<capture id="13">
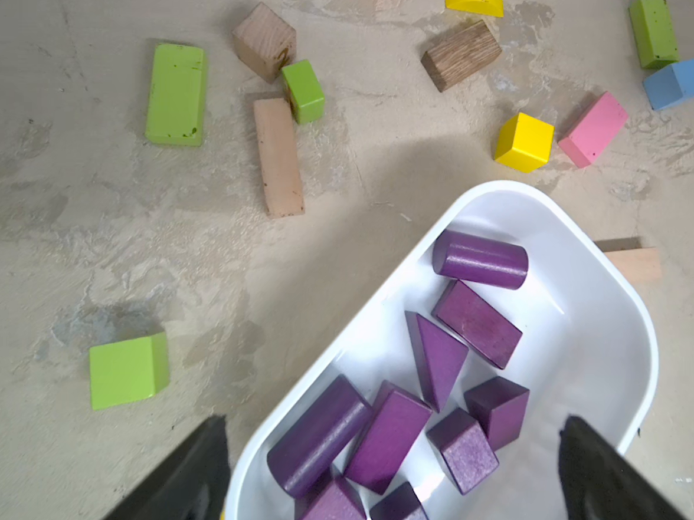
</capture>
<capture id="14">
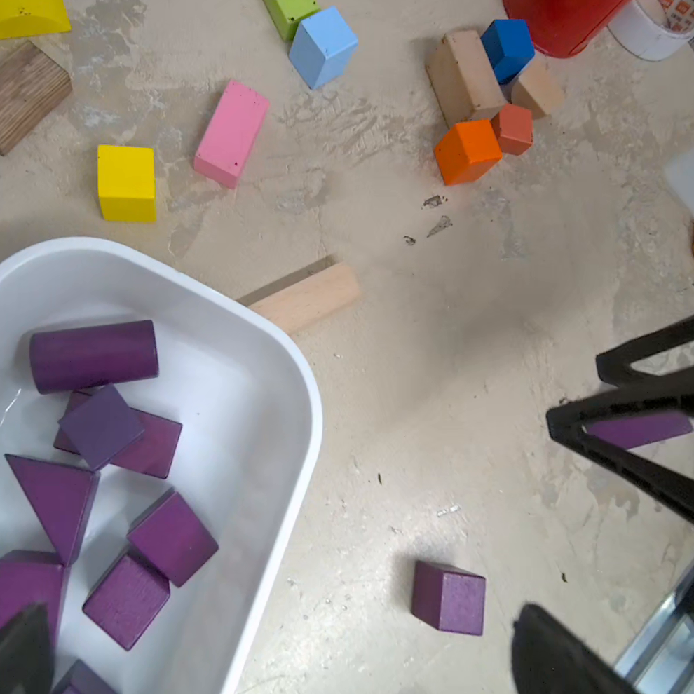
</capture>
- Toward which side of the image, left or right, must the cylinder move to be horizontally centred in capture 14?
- right
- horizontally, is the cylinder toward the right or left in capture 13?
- right
